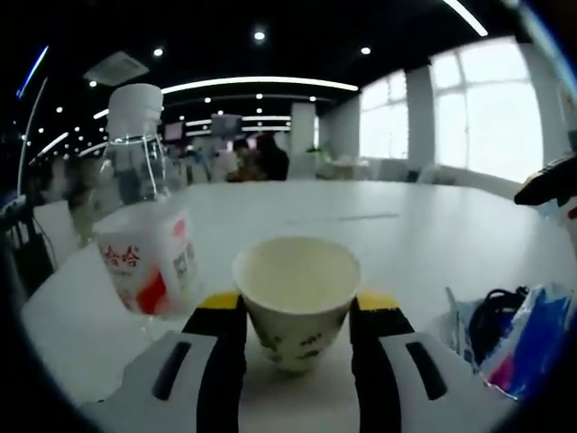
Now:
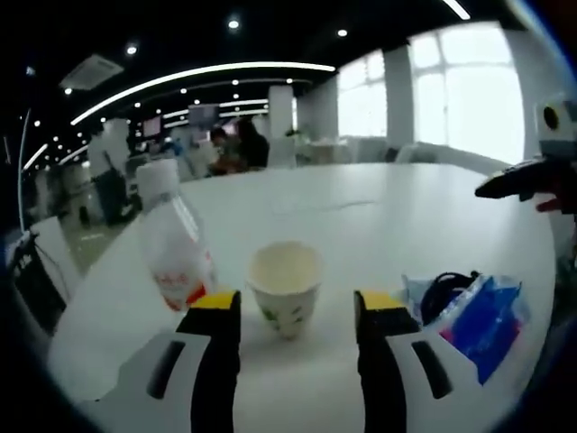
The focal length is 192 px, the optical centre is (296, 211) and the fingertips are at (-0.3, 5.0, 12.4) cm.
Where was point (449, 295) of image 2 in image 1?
[498, 316]
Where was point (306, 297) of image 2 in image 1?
[327, 319]
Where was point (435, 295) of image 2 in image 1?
[482, 316]
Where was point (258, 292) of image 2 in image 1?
[250, 303]
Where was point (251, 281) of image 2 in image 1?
[242, 286]
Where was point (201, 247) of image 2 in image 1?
[168, 215]
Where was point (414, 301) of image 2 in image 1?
[464, 324]
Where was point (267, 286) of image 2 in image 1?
[265, 295]
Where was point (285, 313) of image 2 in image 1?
[292, 340]
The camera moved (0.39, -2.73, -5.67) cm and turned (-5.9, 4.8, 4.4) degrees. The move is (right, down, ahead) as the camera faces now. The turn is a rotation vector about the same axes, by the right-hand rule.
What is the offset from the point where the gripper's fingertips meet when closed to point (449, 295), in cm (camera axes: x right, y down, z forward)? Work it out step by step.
Same point in image 1: (498, 316)
Lens distortion: too large to triangulate
Depth by eye: about 15.9 cm
Right of the camera: about 18.5 cm
Down from the camera: about 10.1 cm
Offset = (right, down, depth) - fingertips = (18.5, 10.1, 15.9) - (-0.3, 5.0, 12.4) = (18.8, 5.1, 3.5) cm
Between the fingers? no
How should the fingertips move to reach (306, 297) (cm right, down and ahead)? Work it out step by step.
Same point in image 1: (327, 319)
Lens distortion: too large to triangulate
Depth by eye: about 13.7 cm
Right of the camera: about 0.8 cm
Down from the camera: about 6.6 cm
Offset = (right, down, depth) - fingertips = (0.8, 6.6, 13.7) - (-0.3, 5.0, 12.4) = (1.1, 1.6, 1.3) cm
Between the fingers? maybe
